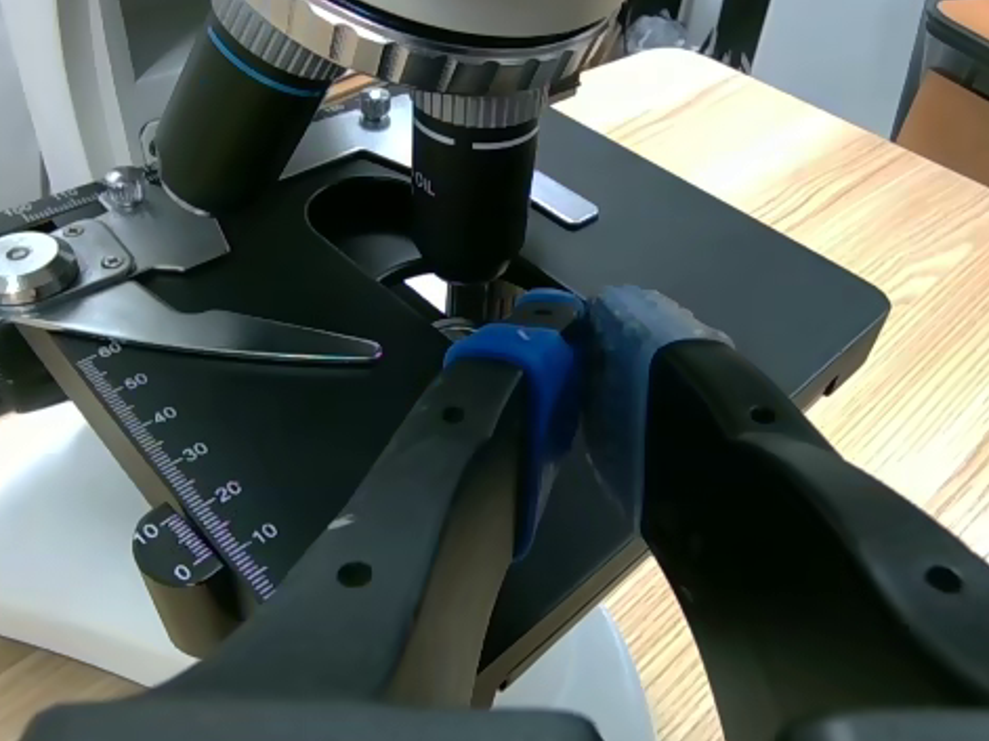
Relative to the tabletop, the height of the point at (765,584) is 21.5 centimetres.
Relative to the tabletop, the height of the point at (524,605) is 18.3 centimetres.
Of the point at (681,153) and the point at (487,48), the point at (681,153) is lower.
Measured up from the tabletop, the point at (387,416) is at 18.4 centimetres.
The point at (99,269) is 18.6 centimetres above the tabletop.
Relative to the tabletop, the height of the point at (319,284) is 18.5 centimetres.
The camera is 28.8 centimetres above the tabletop.
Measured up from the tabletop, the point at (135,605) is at 4.9 centimetres.
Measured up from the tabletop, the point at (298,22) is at 24.4 centimetres.
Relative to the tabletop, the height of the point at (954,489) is 0.0 centimetres.
